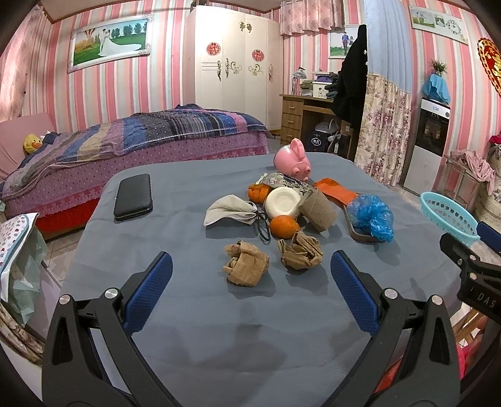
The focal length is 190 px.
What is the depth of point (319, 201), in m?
0.277
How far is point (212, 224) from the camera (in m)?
0.301
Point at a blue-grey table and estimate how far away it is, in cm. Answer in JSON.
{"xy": [194, 301], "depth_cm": 18.5}
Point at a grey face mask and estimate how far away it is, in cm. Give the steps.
Position in the image: (230, 210)
Edges: (206, 210), (257, 209)
Span in the image = √((257 - 206)² + (210 - 209)²) = 51 px
Actual span ≈ 8.5 cm
Distance from the camera = focal length × actual span / span in the image = 190 × 8.5 / 51 = 31.7 cm
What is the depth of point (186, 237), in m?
0.273
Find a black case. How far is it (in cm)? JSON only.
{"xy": [134, 196], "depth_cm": 33.9}
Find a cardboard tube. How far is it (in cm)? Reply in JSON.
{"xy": [318, 210], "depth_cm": 27.5}
